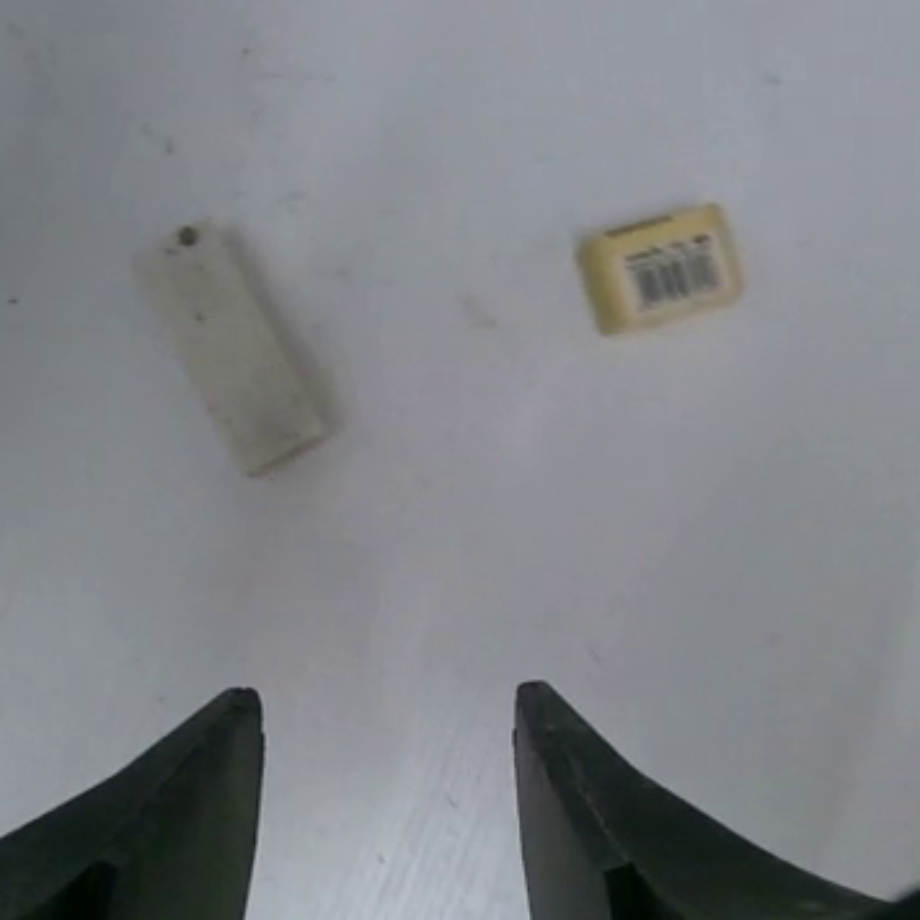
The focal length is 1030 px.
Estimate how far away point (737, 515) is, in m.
0.25
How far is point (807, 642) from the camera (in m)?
0.25
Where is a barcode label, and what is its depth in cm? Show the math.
Position in the image: (673, 272)
Edges: (634, 283), (717, 261)
Size in pixels = √((717 - 634)² + (283 - 261)²) = 86 px
True size ≈ 2.1 cm
Distance = focal length × true size / size in pixels = 1030 × 2.1 / 86 = 25.2 cm
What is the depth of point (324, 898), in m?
0.23
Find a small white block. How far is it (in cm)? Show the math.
Position in the image: (249, 383)
Edges: (171, 241), (290, 456)
Size in pixels = √((290 - 171)² + (456 - 241)²) = 246 px
True size ≈ 5.3 cm
Distance = focal length × true size / size in pixels = 1030 × 5.3 / 246 = 22.2 cm
